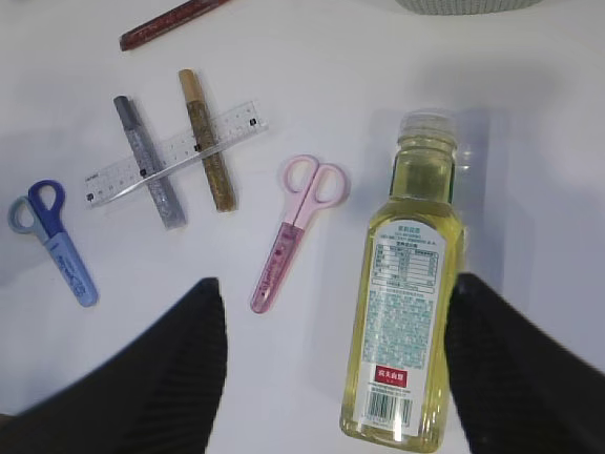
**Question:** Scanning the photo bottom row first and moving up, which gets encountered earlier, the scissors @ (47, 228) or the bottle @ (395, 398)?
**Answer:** the bottle

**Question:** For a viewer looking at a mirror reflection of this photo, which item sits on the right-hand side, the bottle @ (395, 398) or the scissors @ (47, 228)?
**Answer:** the scissors

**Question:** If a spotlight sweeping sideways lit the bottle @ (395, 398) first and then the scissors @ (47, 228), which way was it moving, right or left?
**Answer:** left

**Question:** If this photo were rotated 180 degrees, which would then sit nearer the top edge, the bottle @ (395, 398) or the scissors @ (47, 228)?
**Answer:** the bottle

